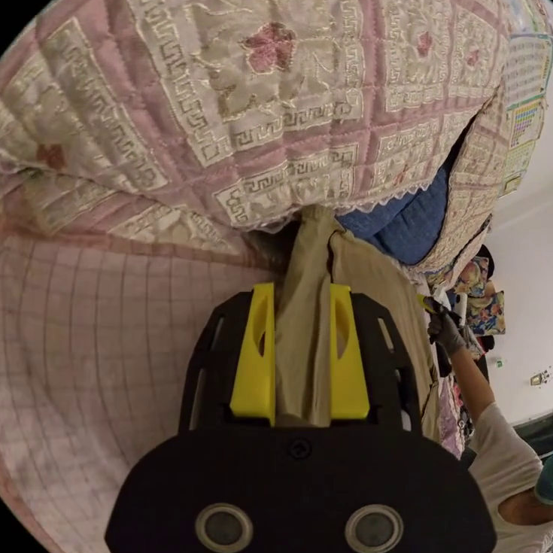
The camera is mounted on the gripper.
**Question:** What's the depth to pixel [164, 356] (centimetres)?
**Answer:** 11.5

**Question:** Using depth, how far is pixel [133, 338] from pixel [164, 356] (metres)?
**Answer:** 0.022

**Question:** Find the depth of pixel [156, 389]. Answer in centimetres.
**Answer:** 10.3

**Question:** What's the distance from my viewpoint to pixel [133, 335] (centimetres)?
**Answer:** 10.9

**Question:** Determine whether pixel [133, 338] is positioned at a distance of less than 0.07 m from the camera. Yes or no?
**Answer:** no

